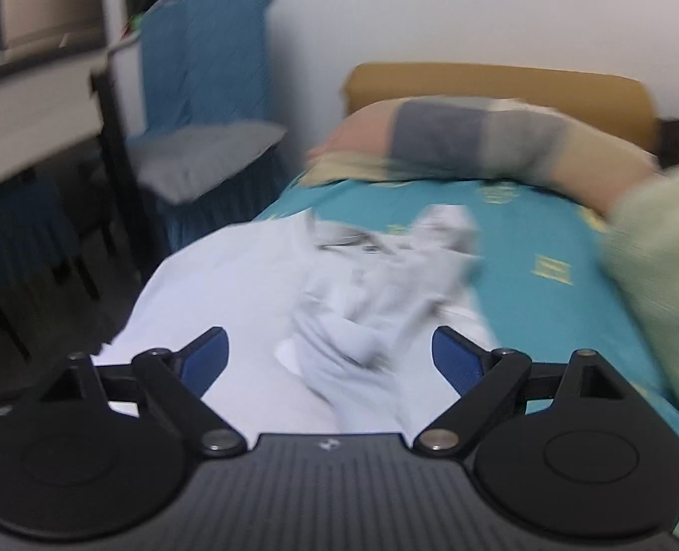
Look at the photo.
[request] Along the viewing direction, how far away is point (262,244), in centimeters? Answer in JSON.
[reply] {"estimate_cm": 44.5}
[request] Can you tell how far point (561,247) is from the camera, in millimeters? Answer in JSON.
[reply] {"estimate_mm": 426}
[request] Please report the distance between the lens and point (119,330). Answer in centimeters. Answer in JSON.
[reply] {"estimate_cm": 95.6}
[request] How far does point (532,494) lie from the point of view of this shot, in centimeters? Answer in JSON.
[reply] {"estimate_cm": 4.3}
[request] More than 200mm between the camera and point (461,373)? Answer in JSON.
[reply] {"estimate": false}
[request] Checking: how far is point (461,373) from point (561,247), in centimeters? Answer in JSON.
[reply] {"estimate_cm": 40.4}
